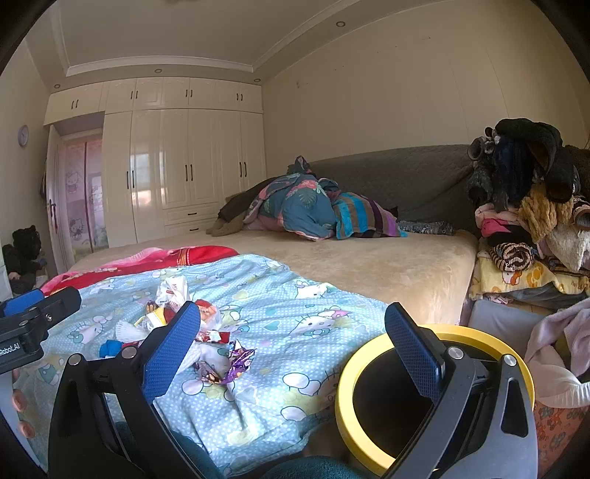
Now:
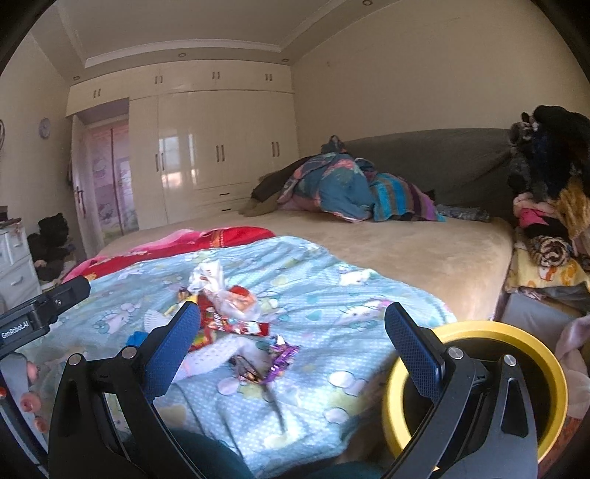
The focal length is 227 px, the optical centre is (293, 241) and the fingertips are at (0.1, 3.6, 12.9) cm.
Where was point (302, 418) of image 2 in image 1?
[260, 415]
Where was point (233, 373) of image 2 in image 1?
[197, 376]
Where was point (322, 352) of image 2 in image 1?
[278, 357]
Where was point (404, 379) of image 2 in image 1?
[354, 381]
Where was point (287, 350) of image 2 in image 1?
[244, 354]
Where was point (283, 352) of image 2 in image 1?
[240, 356]
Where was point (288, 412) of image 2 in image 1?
[247, 409]
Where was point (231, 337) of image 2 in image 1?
[194, 344]
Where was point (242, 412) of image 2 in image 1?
[205, 410]
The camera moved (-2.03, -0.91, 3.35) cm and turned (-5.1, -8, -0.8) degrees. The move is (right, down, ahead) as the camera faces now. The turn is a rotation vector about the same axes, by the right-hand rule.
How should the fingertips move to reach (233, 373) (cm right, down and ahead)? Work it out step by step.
In image 1: (197, 376)
Lens distortion: too large to triangulate
Estimated depth ≈ 25.1 cm
Right of the camera ≈ -7.8 cm
Down from the camera ≈ 17.1 cm
From the fingertips = (right, down, depth) − fingertips = (-7.8, 17.1, 25.1) − (0.1, 3.6, 12.9) = (-7.9, 13.5, 12.2) cm
Would closing now pinch that exact spot? no
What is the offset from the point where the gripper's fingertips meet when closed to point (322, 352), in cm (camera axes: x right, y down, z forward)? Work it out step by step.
In image 1: (278, 357)
Lens distortion: small
Without the rotation = (278, 357) rotated by (5.1, 8, 0.8) degrees = (308, 333)
Shift in y = 333 − 352 = -19 px
Pixels from centre = 333 − 241 = 92 px
Depth = (focal length × move down − pixels from centre × move ahead) ÷ shift = (227 × (-0.91) − 92 × 3.35) ÷ (-19) = (-206.57 − 308.2) ÷ (-19) = -514.77 ÷ (-19) = 27.1 cm
Right of the camera ≈ 3.9 cm
Down from the camera ≈ 14.6 cm
From the fingertips = (right, down, depth) − fingertips = (3.9, 14.6, 27.1) − (0.1, 3.6, 12.9) = (3.8, 11.0, 14.2) cm
Would closing now pinch that exact spot? no
